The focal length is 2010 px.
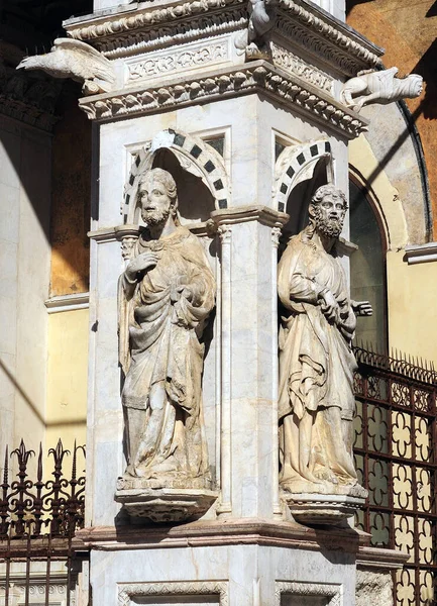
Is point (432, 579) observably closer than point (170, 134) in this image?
No

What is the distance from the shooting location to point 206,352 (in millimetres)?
12913

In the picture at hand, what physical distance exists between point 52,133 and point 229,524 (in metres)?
7.30

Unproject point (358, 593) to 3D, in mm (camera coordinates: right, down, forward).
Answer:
(962, 1989, 13800)

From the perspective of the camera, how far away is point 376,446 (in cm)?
1711

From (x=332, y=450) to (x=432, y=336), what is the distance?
5095 millimetres

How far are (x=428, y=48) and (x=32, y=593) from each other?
7036 millimetres

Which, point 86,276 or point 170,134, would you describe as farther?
point 86,276

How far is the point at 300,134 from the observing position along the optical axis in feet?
44.3

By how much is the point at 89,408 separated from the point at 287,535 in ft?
5.93

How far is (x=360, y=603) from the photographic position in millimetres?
13860

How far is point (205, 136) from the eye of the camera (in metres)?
13.2

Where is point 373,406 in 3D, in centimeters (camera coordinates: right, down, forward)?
(121, 80, 1564)

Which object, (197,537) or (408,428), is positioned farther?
(408,428)

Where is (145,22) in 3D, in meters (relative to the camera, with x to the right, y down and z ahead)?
(-0.49, -1.88, 13.49)

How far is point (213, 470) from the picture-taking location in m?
12.6

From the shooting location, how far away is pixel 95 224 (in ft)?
45.5

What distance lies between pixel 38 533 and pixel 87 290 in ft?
15.3

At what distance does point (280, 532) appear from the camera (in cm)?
1235

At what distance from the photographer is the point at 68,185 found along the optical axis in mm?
18588

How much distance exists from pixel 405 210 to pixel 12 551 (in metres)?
6.20
